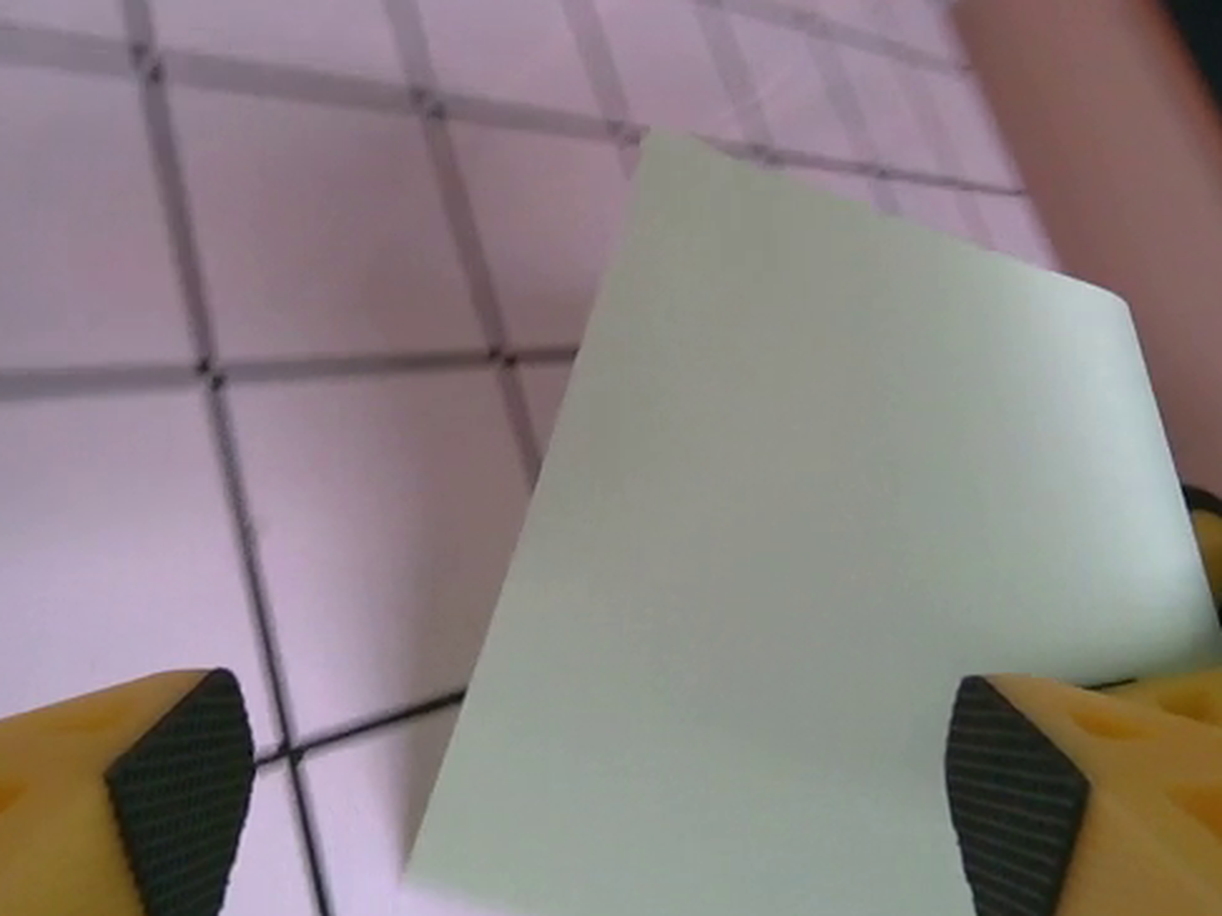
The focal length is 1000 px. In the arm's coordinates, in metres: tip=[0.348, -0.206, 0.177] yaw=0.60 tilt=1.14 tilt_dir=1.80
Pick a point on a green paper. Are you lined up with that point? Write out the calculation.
Green paper: at (859, 470)
Spot straight below the gripper: (89, 843)
Offset right in the image ≈ 0.076 m
Offset up in the image ≈ 0.056 m
Image right, in the arm's axes = (cos(yaw), sin(yaw)) = (cos(0.60), sin(0.60)) = (0.825, 0.565)
Image up, in the arm's axes = (-sin(yaw), cos(yaw)) = (-0.565, 0.825)
Move = offset right × image right + offset up × image up = 0.076 × (0.825, 0.565) + 0.056 × (-0.565, 0.825) = (0.031, 0.089) m
Target = tip + move = (0.348, -0.206) + (0.031, 0.089) = (0.379, -0.117) m
Length of the move = √(0.031² + 0.089²) = 0.094 m
Lined up (within 0.02 m)? 0.094 ≥ 0.02, so no
